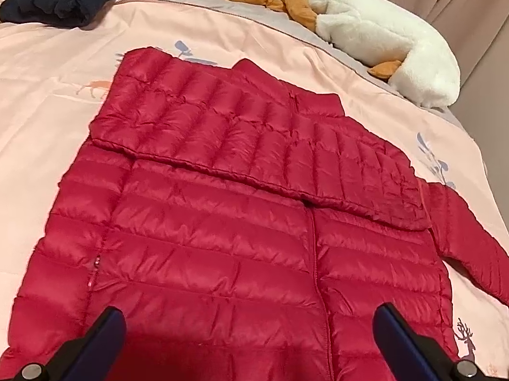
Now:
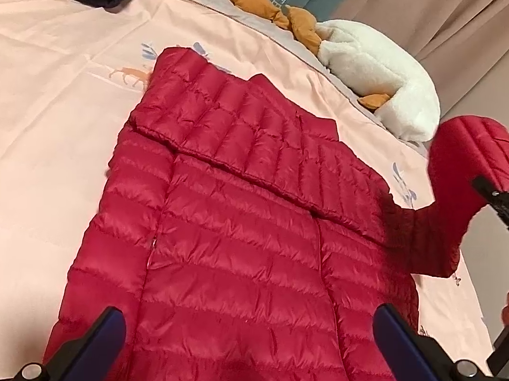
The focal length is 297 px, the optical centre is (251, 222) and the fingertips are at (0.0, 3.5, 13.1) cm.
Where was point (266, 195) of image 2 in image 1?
[241, 189]
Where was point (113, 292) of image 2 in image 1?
[53, 318]
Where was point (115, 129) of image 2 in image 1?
[75, 147]
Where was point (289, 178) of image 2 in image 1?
[271, 166]
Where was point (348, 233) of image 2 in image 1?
[355, 220]
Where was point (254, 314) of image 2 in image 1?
[210, 335]
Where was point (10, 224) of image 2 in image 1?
out of view
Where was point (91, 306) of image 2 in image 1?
[32, 333]
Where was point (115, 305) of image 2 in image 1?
[55, 331]
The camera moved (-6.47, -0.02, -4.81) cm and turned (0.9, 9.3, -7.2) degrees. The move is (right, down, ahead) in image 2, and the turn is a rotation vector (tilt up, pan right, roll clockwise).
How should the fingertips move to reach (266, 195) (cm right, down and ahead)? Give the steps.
Match in image 1: (241, 189)
Lens distortion: small
Without the rotation = (241, 189) rotated by (-0.9, -9.3, 7.2) degrees = (196, 189)
Shift in x = 196 - 266 = -70 px
Pixels from centre = 196 - 251 = -55 px
Depth = (focal length · move right - pixels from centre · move ahead) / shift = (297 · (-6.47) - (-55) · (-4.81)) / (-70) = (-1921.59 - 264.55) / (-70) = -2186.14 / (-70) = 31.2 cm
Right of the camera = (x - centre x) · depth / focal length = (266 - 251) · 31.2 / 297 = 1.6 cm
Down from the camera = (y - centre y) · depth / focal length = (195 - 222) · 31.2 / 297 = -2.8 cm
From the fingertips = (right, down, depth) - fingertips = (1.6, -2.8, 31.2) - (0.0, 3.5, 13.1) = (1.6, -6.3, 18.1) cm
If I closed now, would that point be between the fingertips? no
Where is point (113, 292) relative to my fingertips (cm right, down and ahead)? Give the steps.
Match in image 1: (53, 318)
Lens distortion: too large to triangulate
Depth by eye ≈ 17.4 cm
Right of the camera ≈ -8.9 cm
Down from the camera ≈ 4.5 cm
From the fingertips = (right, down, depth) - fingertips = (-8.9, 4.5, 17.4) - (0.0, 3.5, 13.1) = (-8.9, 1.0, 4.3) cm
If I closed now, would that point be between the fingertips? no
